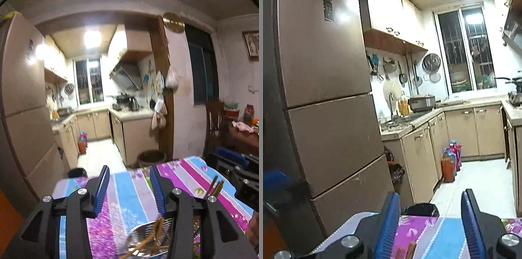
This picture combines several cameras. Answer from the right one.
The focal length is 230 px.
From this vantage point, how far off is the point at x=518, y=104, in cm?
179.9 cm or so.
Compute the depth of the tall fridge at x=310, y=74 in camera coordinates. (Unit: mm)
It's roughly 881 mm from the lens.
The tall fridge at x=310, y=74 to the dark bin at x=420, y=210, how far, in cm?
That's roughly 123.2 cm.
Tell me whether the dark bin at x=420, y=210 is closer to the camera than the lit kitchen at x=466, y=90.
yes
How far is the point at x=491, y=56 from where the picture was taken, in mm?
It's about 3075 mm away.
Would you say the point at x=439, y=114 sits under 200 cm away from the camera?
no
